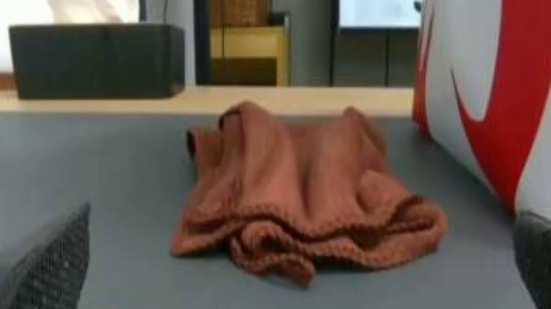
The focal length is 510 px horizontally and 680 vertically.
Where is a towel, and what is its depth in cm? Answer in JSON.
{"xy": [298, 196], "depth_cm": 25.2}
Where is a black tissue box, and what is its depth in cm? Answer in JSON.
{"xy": [63, 60], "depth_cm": 72.8}
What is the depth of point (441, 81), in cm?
36.9
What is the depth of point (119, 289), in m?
0.21
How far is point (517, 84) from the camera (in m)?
0.26
